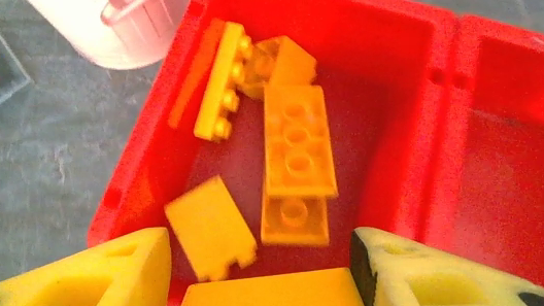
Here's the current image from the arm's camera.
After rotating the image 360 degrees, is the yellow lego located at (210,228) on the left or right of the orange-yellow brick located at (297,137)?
left

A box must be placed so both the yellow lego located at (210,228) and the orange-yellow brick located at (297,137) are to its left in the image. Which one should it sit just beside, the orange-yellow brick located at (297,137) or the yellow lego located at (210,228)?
the orange-yellow brick

